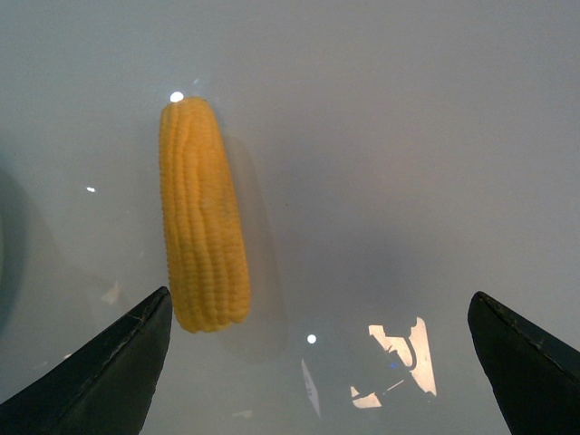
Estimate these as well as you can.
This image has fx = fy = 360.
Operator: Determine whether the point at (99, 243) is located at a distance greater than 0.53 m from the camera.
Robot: no
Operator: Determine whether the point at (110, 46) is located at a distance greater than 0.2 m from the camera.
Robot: yes
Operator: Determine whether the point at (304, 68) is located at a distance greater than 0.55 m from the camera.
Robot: no
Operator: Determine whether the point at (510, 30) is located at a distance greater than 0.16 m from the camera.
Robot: yes
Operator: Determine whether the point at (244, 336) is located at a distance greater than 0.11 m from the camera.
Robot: yes
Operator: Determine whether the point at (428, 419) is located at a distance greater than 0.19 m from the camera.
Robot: yes
